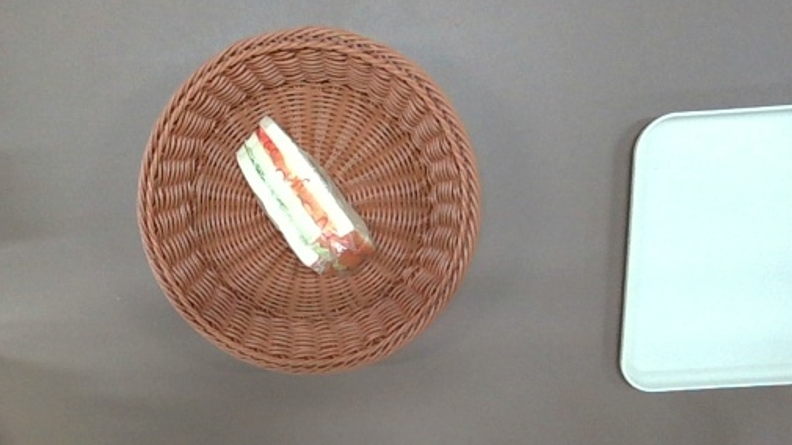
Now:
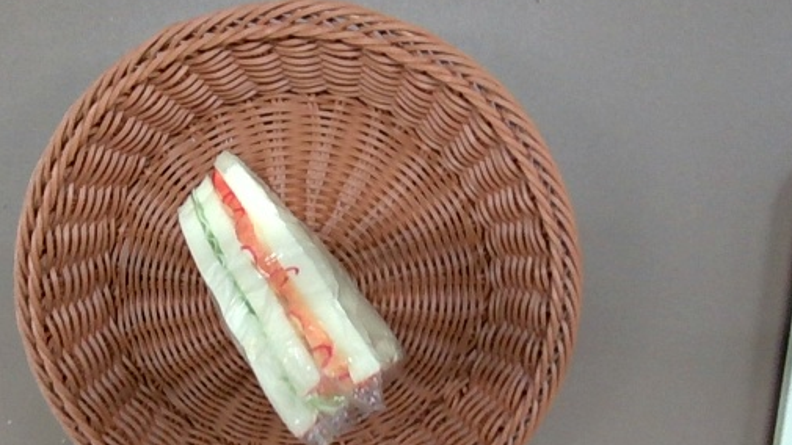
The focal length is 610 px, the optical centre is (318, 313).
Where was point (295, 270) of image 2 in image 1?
[307, 180]
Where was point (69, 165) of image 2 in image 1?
[174, 123]
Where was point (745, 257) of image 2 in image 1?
[597, 188]
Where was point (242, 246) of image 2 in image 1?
[276, 169]
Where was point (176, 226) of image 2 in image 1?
[234, 163]
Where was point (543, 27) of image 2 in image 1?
[462, 41]
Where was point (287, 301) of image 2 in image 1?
[303, 196]
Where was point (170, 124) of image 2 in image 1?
[231, 100]
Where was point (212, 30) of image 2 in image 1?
[260, 44]
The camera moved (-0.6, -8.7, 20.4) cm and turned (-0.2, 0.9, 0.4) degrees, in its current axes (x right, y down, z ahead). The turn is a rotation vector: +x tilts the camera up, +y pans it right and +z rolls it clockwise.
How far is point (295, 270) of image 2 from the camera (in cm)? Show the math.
Same point in image 1: (307, 180)
Lens distortion: small
With the camera's turn undone = (307, 180) rotated by (0.2, -0.9, -0.4) degrees = (296, 178)
Disparity in y = 178 − 270 = -92 px
Pixels from centre = 178 − 313 = -135 px
Depth = (focal length × move down − pixels from centre × move ahead) / disparity = (610 × (-8.7) − (-135) × 20.4) / (-92) = (-5307 − (-2754)) / (-92) = -2553 / (-92) = 27.8 cm
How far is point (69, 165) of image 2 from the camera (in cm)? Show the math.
Same point in image 1: (174, 123)
Lens distortion: small
With the camera's turn undone = (174, 123) rotated by (0.2, -0.9, -0.4) degrees = (162, 121)
Disparity in x = 162 − 69 = 93 px
Pixels from centre = 162 − 318 = -156 px
Depth = (focal length × move right − pixels from centre × move ahead) / disparity = (610 × (-0.6) − (-156) × 20.4) / 93 = (-366 − (-3182.4)) / 93 = 2816.4 / 93 = 30.3 cm
